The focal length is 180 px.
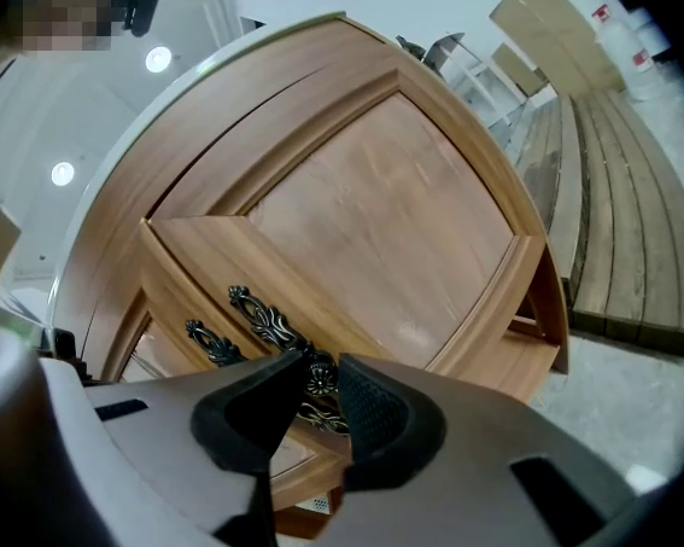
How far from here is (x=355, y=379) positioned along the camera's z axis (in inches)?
3.37

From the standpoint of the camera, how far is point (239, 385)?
0.199ft

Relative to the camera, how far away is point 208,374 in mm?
61

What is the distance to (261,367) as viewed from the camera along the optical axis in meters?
0.08

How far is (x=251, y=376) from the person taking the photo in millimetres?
69

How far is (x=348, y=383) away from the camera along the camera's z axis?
9.1 cm

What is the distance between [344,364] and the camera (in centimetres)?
9.3

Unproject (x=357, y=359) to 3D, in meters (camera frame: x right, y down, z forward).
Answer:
(0.009, 0.047, 0.095)

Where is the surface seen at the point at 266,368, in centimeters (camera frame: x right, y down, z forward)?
(-3.5, 4.6, 7.6)

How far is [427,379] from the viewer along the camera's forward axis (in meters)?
0.07

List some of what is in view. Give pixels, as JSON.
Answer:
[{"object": "cabinet door", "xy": [387, 230]}]
